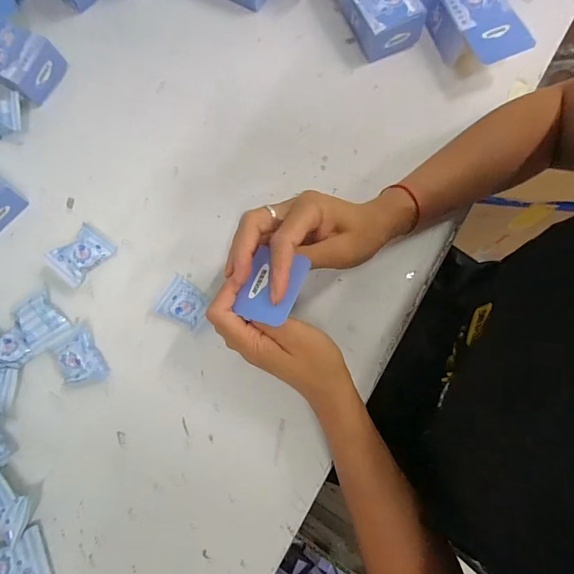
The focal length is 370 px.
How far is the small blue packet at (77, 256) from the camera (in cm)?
37.6
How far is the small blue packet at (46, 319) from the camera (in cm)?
36.0
